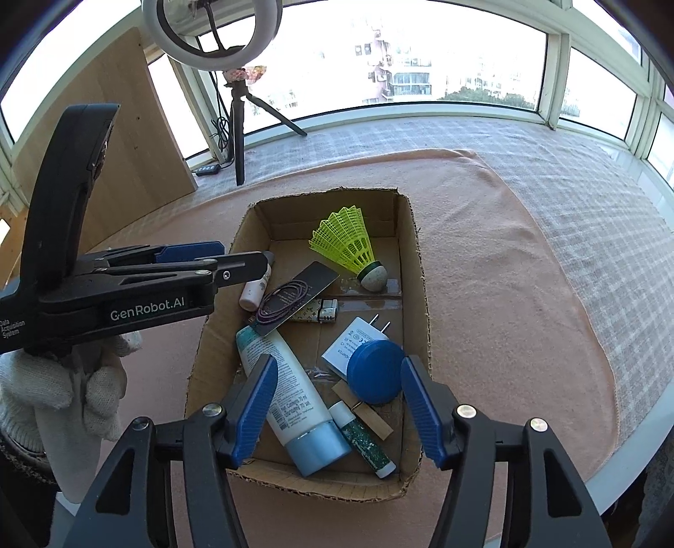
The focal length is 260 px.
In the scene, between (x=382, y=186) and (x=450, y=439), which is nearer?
(x=450, y=439)

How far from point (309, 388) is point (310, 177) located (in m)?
0.31

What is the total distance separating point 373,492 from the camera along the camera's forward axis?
12.4cm

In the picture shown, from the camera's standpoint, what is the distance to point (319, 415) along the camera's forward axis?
16.4 centimetres

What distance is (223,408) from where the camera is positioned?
0.07m

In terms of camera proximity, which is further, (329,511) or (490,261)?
(490,261)

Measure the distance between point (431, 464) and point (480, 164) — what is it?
408 mm

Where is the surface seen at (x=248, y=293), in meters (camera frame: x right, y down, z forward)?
(-0.083, 0.001, 0.231)

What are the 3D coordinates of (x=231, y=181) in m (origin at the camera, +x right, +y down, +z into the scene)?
(-0.195, -0.202, 0.416)

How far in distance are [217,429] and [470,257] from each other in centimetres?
27.0

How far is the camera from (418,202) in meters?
0.31

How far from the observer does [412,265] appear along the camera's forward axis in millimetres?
204

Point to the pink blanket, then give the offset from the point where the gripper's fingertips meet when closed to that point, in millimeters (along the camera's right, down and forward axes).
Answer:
(497,261), offset (172, -69, 114)

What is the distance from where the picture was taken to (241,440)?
0.07m

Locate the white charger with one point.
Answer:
(358, 342)

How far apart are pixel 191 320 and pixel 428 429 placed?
28.0 centimetres

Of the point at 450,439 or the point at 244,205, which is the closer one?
the point at 450,439

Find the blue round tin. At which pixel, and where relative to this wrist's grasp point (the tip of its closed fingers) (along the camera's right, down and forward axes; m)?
(375,371), offset (0.025, 0.019, 0.048)

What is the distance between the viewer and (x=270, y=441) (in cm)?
18.6

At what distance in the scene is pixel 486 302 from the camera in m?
0.22
